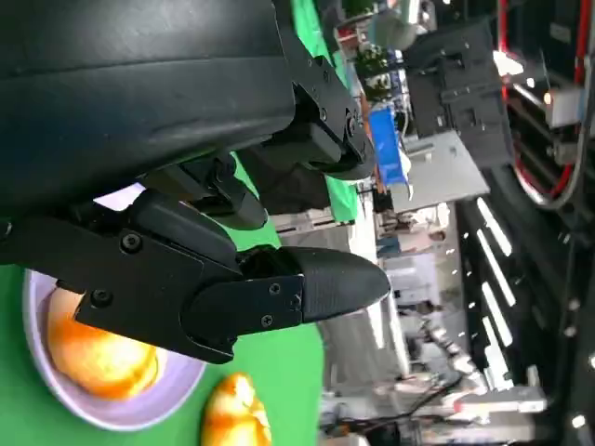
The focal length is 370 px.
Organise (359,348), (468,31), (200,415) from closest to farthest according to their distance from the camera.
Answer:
(200,415) → (468,31) → (359,348)

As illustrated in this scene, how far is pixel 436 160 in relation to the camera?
1.62 meters

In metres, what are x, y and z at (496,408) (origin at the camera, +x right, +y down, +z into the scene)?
(1.264, 1.202, 2.354)

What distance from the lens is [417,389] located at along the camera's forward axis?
263.4 cm

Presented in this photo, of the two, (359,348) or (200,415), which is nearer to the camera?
(200,415)

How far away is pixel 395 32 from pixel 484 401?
2.28 m

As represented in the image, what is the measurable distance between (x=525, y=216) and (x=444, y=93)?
3.85 m

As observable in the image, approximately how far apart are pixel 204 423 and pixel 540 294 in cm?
580.9

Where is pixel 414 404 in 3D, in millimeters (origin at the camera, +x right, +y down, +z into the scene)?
(798, 1295, 2598)

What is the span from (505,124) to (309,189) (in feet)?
5.64

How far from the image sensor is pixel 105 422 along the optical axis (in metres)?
0.23

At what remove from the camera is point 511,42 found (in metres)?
5.35

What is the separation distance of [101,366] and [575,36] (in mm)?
6066

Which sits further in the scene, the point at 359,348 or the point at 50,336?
the point at 359,348

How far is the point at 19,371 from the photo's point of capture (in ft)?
0.68

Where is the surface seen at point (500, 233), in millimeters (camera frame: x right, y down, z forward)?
(2935, 137, 5393)

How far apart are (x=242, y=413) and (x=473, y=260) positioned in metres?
5.78

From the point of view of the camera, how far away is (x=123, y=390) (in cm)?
23.7

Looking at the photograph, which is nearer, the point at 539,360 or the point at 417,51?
the point at 417,51

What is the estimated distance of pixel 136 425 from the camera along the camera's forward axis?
0.25 metres

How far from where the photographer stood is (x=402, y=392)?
2.65 metres

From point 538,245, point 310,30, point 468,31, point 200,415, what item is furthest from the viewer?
point 538,245

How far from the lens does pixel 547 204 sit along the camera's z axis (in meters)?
4.90
